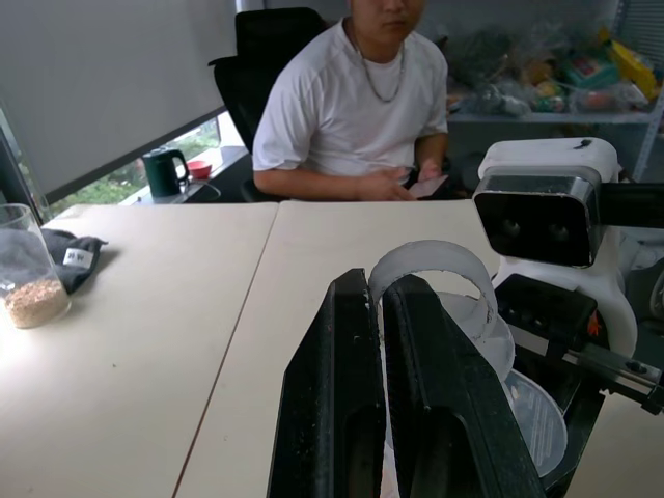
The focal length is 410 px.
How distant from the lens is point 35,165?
82.8 cm

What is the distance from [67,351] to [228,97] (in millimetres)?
990

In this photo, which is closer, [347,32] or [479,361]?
[479,361]

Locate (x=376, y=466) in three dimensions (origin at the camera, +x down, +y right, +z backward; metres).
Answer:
(0.033, 0.007, -0.062)

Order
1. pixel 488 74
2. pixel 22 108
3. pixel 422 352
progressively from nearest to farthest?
pixel 422 352 < pixel 22 108 < pixel 488 74

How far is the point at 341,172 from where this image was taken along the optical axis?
100.2 cm

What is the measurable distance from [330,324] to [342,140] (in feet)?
3.047

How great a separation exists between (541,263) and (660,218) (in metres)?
0.046

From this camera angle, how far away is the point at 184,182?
4.855ft

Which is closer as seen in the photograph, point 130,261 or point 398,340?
point 398,340

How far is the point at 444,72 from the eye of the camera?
1036 millimetres

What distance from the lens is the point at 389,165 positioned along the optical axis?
40.13 inches

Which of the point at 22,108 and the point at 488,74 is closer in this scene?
the point at 22,108

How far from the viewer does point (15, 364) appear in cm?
38.1

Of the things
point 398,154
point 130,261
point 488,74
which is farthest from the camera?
point 488,74

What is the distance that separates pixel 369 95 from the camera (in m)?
0.925

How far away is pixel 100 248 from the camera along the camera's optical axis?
533 mm

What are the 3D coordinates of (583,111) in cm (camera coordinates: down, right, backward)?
(-47.5, 84.7, -136.4)

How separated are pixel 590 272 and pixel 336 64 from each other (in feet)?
2.736

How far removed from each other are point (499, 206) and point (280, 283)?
36.5 centimetres

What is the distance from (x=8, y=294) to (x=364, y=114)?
0.758 m

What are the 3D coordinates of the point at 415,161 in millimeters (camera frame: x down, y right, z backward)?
(-243, 221, -1095)

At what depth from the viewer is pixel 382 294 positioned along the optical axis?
8.9 centimetres
